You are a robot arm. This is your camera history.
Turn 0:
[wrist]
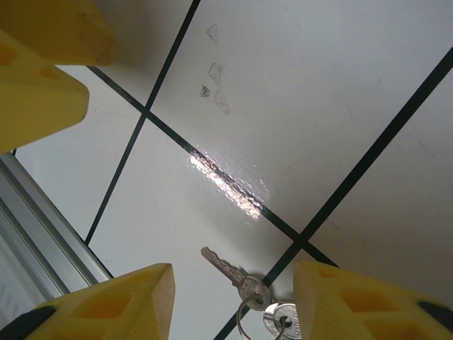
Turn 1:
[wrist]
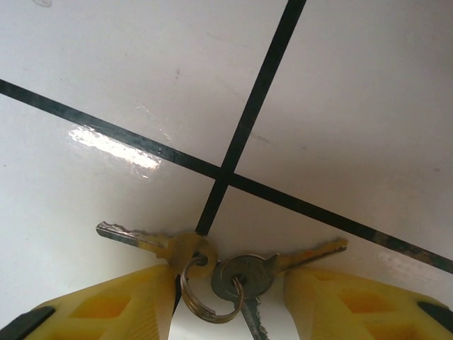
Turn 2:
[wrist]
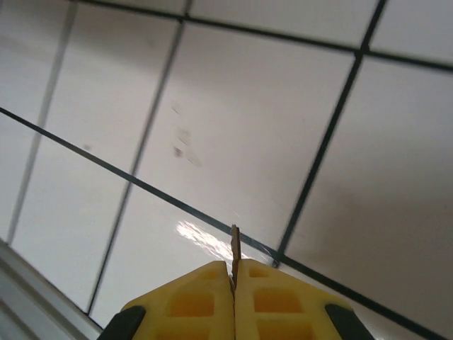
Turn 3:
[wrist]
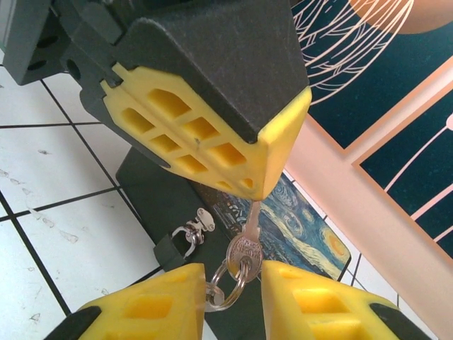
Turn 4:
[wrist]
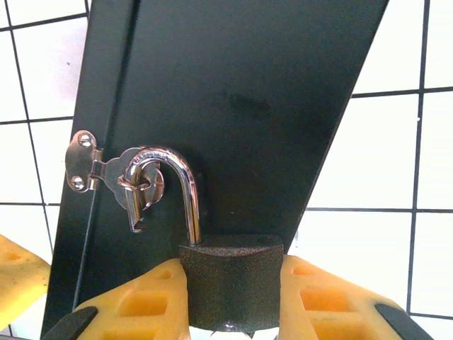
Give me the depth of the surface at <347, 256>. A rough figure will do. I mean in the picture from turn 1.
approximately 82 mm
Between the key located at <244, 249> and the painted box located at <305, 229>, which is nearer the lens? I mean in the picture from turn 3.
the key
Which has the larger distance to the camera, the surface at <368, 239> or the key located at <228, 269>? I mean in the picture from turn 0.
the key located at <228, 269>
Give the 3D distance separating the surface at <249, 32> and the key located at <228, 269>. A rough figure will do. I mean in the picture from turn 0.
approximately 106 mm
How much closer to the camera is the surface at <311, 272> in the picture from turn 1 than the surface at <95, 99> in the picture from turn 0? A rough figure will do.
85 mm
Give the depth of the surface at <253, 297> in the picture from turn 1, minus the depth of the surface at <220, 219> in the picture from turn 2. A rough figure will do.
-60 mm
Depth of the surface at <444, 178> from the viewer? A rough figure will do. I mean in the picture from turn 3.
approximately 514 mm
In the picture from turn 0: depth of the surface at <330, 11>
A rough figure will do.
approximately 101 mm
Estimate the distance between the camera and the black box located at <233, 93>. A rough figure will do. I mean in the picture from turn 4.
approximately 82 mm
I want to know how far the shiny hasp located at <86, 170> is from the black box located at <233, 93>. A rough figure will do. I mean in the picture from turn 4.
approximately 58 mm
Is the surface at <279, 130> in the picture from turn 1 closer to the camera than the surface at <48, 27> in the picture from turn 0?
yes
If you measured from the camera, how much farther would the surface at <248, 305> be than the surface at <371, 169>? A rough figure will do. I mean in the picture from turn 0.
approximately 28 mm
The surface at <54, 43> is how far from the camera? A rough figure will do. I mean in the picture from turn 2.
approximately 209 mm
